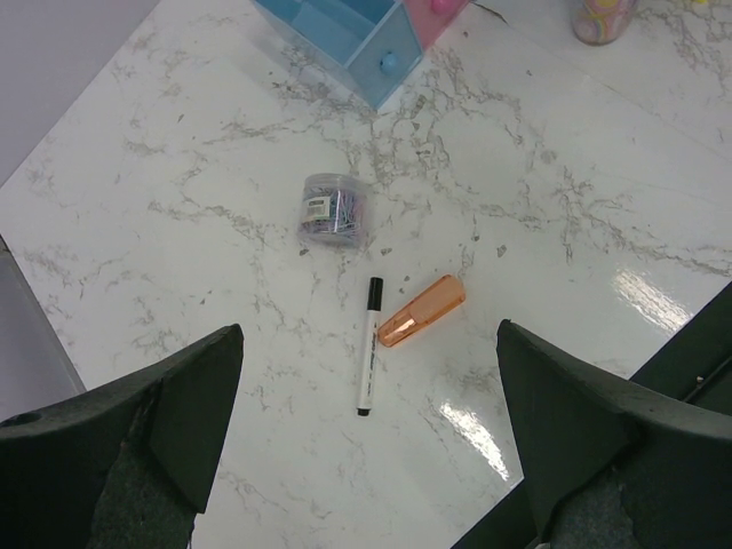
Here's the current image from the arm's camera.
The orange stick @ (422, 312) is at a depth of 15 inches.
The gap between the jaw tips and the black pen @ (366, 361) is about 10 inches.
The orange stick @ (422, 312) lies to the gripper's right.
